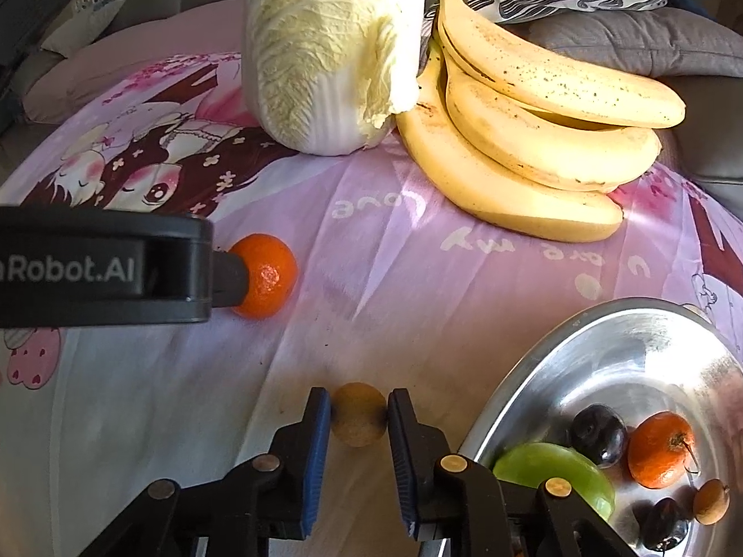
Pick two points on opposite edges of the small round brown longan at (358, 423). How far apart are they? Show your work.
Physical size ≈ 2.6 cm
Endpoints: (358, 382), (358, 447)
Size in the image = 447 - 382 = 65 px
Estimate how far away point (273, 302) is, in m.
0.155
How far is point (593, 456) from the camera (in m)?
0.109
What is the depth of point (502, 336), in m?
0.157
